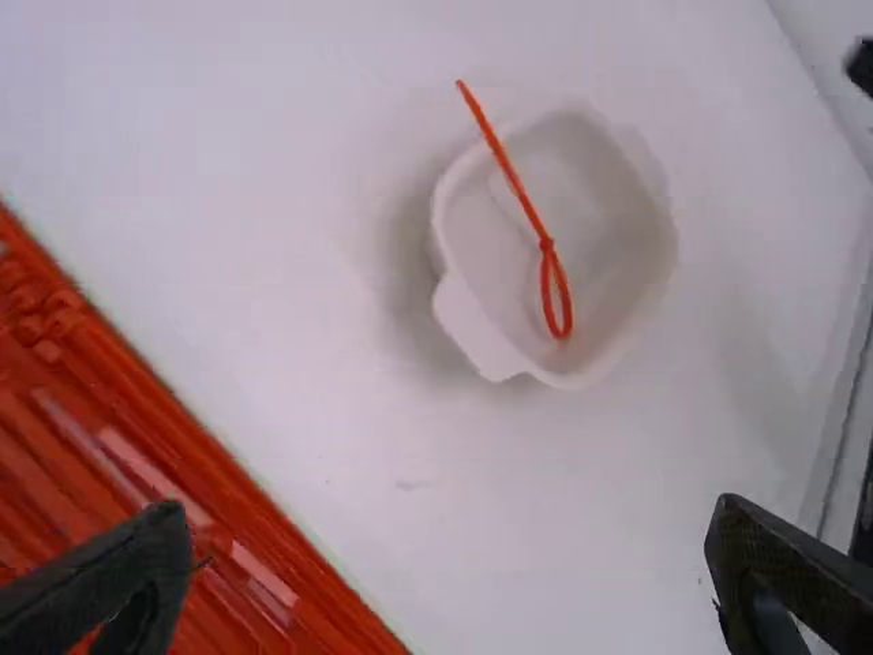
the white dish at pixel (476, 335) lateral offset from jaws = 1.3 cm to the right
the white dish at pixel (476, 335) distance to camera = 26.0 cm
